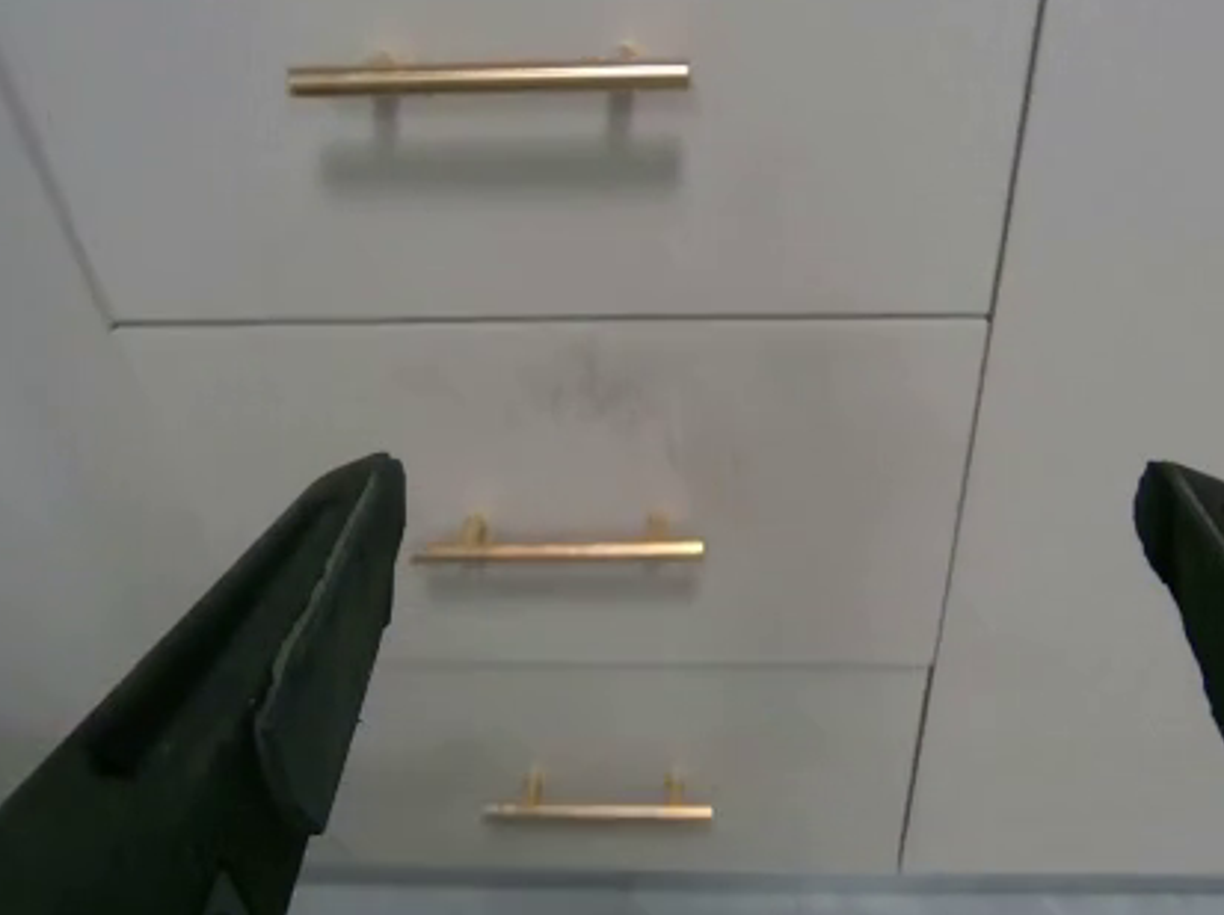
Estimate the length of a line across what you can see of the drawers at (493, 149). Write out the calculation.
Real size ≈ 38.0 cm
Endpoints: (45, 149), (1009, 149)
Size in the image = 1009 − 45 = 964 px
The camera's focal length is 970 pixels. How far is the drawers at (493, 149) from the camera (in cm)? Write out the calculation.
Depth = focal length × real size ÷ size in the image = 970 × 38.0 ÷ 964 = 38.2 cm
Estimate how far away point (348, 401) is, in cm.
46.0
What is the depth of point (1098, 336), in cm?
44.3
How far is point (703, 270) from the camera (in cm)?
42.0
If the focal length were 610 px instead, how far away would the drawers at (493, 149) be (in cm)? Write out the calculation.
Depth = focal length × real size ÷ size in the image = 610 × 38.0 ÷ 964 = 24.0 cm
